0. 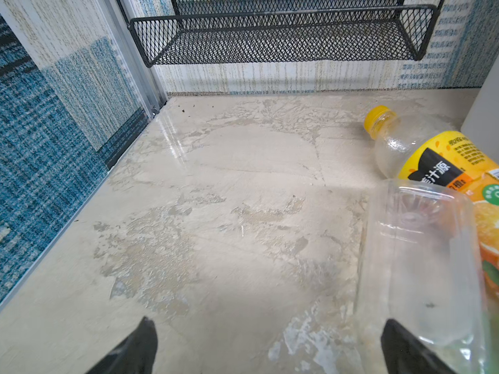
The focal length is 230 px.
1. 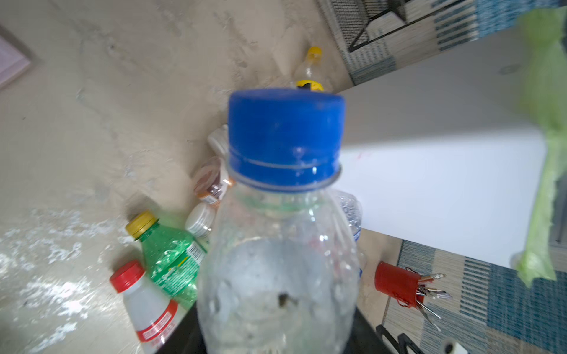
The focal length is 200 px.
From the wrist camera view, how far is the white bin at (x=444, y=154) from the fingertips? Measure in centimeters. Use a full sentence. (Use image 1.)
The distance separating the white bin at (x=444, y=154) from the fingertips is 25.6 cm.
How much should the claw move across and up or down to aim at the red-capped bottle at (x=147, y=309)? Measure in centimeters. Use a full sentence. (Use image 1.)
The end effector points straight at the red-capped bottle at (x=147, y=309) after shifting 13.8 cm left and 14.1 cm down.
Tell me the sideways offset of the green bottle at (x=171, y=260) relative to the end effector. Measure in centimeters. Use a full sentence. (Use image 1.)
Taken left-right from the claw, the green bottle at (x=171, y=260) is located 11.3 cm left.
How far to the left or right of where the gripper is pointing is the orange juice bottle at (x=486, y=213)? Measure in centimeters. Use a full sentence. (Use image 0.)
The arm's lateral step to align the jaws with the orange juice bottle at (x=486, y=213) is 14.1 cm right.
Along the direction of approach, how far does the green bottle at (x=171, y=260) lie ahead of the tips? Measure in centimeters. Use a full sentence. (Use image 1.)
Along the gripper's pointing direction, the green bottle at (x=171, y=260) lies ahead of the fingertips by 10.0 cm.
